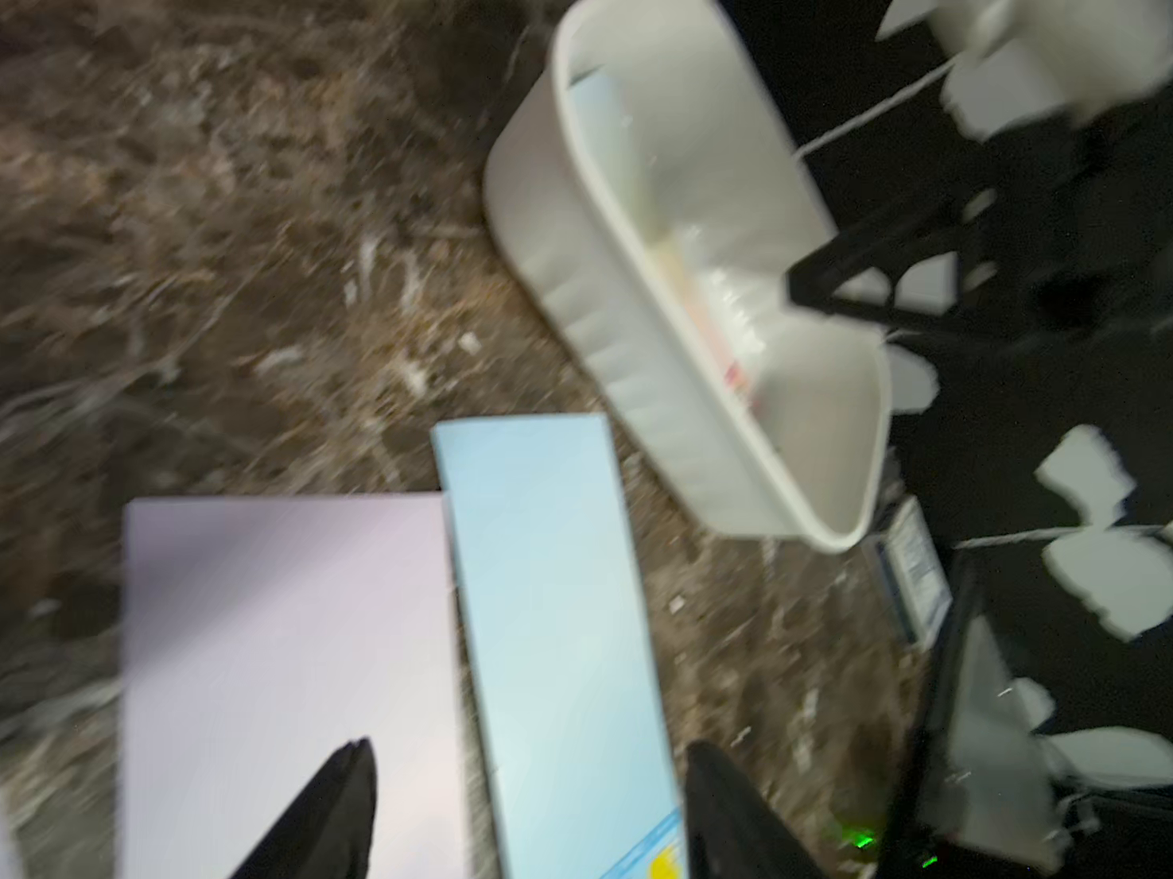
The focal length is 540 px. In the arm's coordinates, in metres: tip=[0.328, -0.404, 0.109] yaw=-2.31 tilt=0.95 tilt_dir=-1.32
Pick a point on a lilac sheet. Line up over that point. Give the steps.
Lilac sheet: at (278, 642)
Going straight down, the gripper lands at: (339, 708)
Error right in the image ≈ -0.020 m
Error up in the image ≈ 0.017 m
Image right, in the arm's axes = (cos(yaw), sin(yaw)) = (cos(-2.31), sin(-2.31)) = (-0.674, -0.739)
Image up, in the arm's axes = (-sin(yaw), cos(yaw)) = (0.739, -0.674)
Move = error right · image right + error up · image up = -0.020 · (-0.674, -0.739) + 0.017 · (0.739, -0.674) = (0.026, 0.003) m
Target = tip + move = (0.328, -0.404) + (0.026, 0.003) = (0.354, -0.401) m
Length of the move = √(0.026² + 0.003²) = 0.026 m
Lined up already (within 0.02 m)? 0.026 ≥ 0.02, so no
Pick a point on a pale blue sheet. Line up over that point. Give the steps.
Pale blue sheet: at (551, 626)
Going straight down, the gripper lands at: (339, 708)
Error right in the image ≈ 0.085 m
Error up in the image ≈ 0.022 m
Image right, in the arm's axes = (cos(yaw), sin(yaw)) = (cos(-2.31), sin(-2.31)) = (-0.674, -0.739)
Image up, in the arm's axes = (-sin(yaw), cos(yaw)) = (0.739, -0.674)
Move = error right · image right + error up · image up = 0.085 · (-0.674, -0.739) + 0.022 · (0.739, -0.674) = (-0.041, -0.078) m
Target = tip + move = (0.328, -0.404) + (-0.041, -0.078) = (0.287, -0.482) m
Length of the move = √((-0.041)² + (-0.078)²) = 0.088 m
Lined up already (within 0.02 m)? 0.088 ≥ 0.02, so no
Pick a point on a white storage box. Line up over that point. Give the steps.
White storage box: at (600, 346)
Going straight down, the gripper lands at: (339, 708)
Error right in the image ≈ 0.095 m
Error up in the image ≈ 0.132 m
Image right, in the arm's axes = (cos(yaw), sin(yaw)) = (cos(-2.31), sin(-2.31)) = (-0.674, -0.739)
Image up, in the arm's axes = (-sin(yaw), cos(yaw)) = (0.739, -0.674)
Move = error right · image right + error up · image up = 0.095 · (-0.674, -0.739) + 0.132 · (0.739, -0.674) = (0.034, -0.159) m
Target = tip + move = (0.328, -0.404) + (0.034, -0.159) = (0.362, -0.563) m
Length of the move = √(0.034² + (-0.159)²) = 0.163 m
Lined up already (within 0.02 m)? 0.163 ≥ 0.02, so no
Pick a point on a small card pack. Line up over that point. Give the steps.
Small card pack: at (910, 570)
Going straight down, the gripper lands at: (339, 708)
Error right in the image ≈ 0.433 m
Error up in the image ≈ 0.061 m
Image right, in the arm's axes = (cos(yaw), sin(yaw)) = (cos(-2.31), sin(-2.31)) = (-0.674, -0.739)
Image up, in the arm's axes = (-sin(yaw), cos(yaw)) = (0.739, -0.674)
Move = error right · image right + error up · image up = 0.433 · (-0.674, -0.739) + 0.061 · (0.739, -0.674) = (-0.247, -0.361) m
Target = tip + move = (0.328, -0.404) + (-0.247, -0.361) = (0.081, -0.765) m
Length of the move = √((-0.247)² + (-0.361)²) = 0.437 m
Lined up already (within 0.02 m)? 0.437 ≥ 0.02, so no
